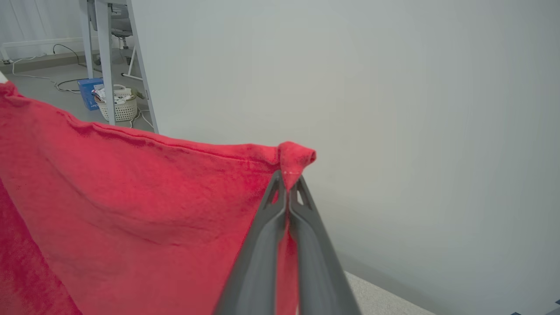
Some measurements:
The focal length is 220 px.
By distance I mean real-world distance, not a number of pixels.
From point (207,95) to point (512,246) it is 29.4 in.
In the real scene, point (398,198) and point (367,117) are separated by 7.3 in, point to point.
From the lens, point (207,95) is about 23.5 in away.
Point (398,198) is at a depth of 17.4 in.
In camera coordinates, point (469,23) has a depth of 10.8 in.
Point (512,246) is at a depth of 14.6 in.
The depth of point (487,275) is 16.4 in.
